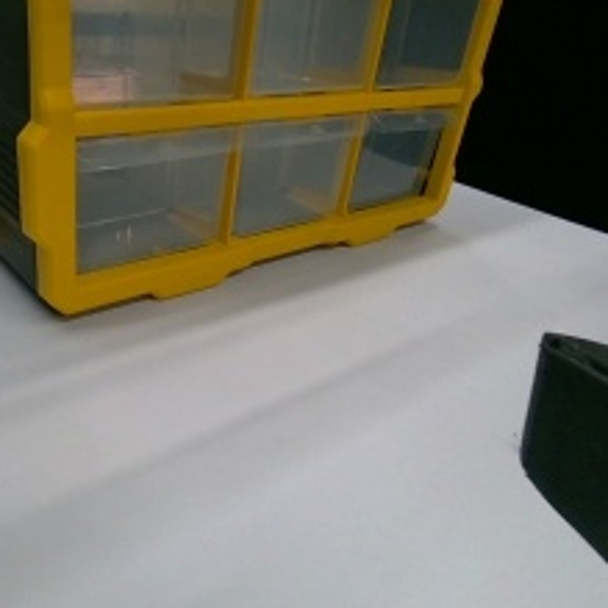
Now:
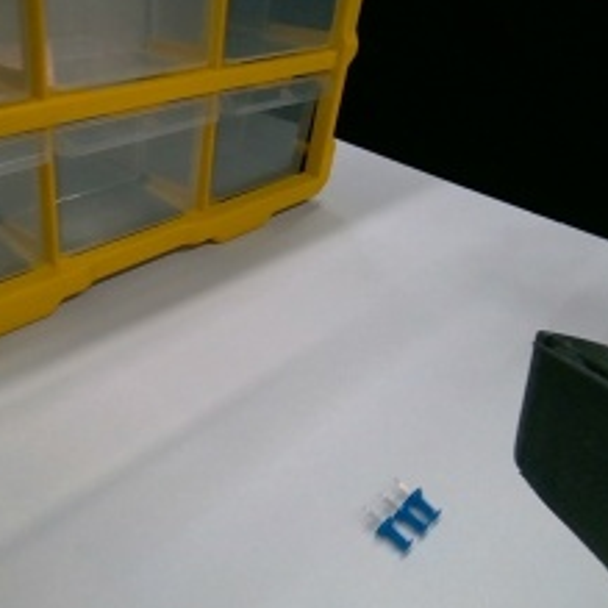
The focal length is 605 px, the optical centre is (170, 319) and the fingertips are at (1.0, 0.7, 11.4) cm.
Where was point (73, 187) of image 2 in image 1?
[245, 182]
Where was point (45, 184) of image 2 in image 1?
[231, 171]
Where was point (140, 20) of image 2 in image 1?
[300, 56]
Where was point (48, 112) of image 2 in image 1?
[244, 110]
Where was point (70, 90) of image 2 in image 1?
[261, 95]
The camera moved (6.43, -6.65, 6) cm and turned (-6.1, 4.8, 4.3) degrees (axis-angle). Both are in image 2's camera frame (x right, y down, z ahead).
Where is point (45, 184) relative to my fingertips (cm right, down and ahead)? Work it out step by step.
In image 1: (231, 171)
Lens distortion: small
Corrected for the turn = (231, 171) rotated by (6.1, -4.8, -4.3) degrees = (167, 99)
Disparity in x = 167 - 45 = 122 px
Pixels from centre = 167 - 170 = -3 px
Depth = (focal length × move right - pixels from centre × move ahead) / disparity = (605 × 6.43 - (-3) × 6) / 122 = (3890.15 - (-18)) / 122 = 3908.15 / 122 = 32.0 cm
Right of the camera = (x - centre x) × depth / focal length = (45 - 170) × 32.0 / 605 = -6.6 cm
Down from the camera = (y - centre y) × depth / focal length = (184 - 319) × 32.0 / 605 = -7.1 cm
From the fingertips = (right, down, depth) - fingertips = (-6.6, -7.1, 32.0) - (1.0, 0.7, 11.4) = (-7.6, -7.8, 20.6) cm
If I closed now, would that point be between the fingertips? no
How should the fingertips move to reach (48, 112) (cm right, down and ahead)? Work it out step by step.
In image 1: (244, 110)
Lens distortion: small
Corrected for the turn = (244, 110) rotated by (6.1, -4.8, -4.3) degrees = (176, 33)
Disparity in x = 176 - 48 = 128 px
Pixels from centre = 176 - 170 = 6 px
Depth = (focal length × move right - pixels from centre × move ahead) / disparity = (605 × 6.43 - 6 × 6) / 128 = (3890.15 - 36) / 128 = 3854.15 / 128 = 30.1 cm
Right of the camera = (x - centre x) × depth / focal length = (48 - 170) × 30.1 / 605 = -6.1 cm
Down from the camera = (y - centre y) × depth / focal length = (112 - 319) × 30.1 / 605 = -10.3 cm
From the fingertips = (right, down, depth) - fingertips = (-6.1, -10.3, 30.1) - (1.0, 0.7, 11.4) = (-7.1, -11.0, 18.7) cm
If I closed now, would that point be between the fingertips? no
